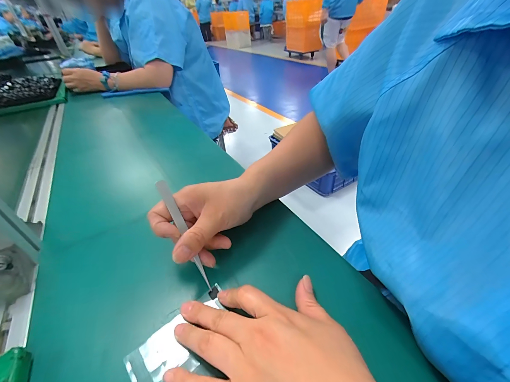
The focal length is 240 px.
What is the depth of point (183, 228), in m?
0.24
